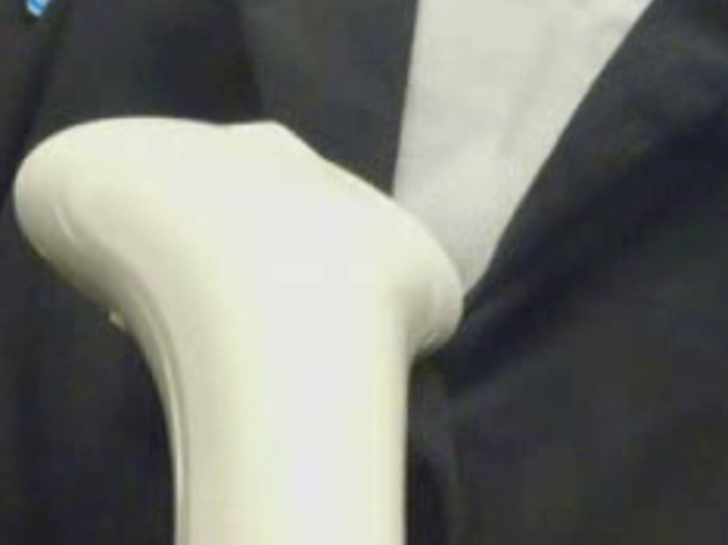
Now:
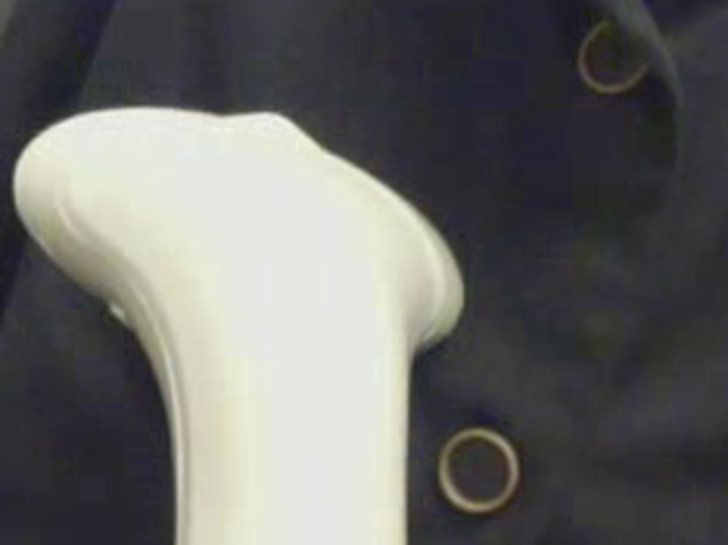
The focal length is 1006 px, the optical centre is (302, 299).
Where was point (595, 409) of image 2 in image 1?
out of view
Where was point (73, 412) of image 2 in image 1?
out of view
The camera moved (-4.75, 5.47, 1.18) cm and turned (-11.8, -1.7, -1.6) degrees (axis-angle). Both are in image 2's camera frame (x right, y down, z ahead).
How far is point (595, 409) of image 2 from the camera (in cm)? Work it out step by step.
In image 1: out of view, so can't triangulate
Depth ~ 23.0 cm
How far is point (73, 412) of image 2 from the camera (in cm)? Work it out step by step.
In image 1: out of view, so can't triangulate
Depth ~ 27.8 cm
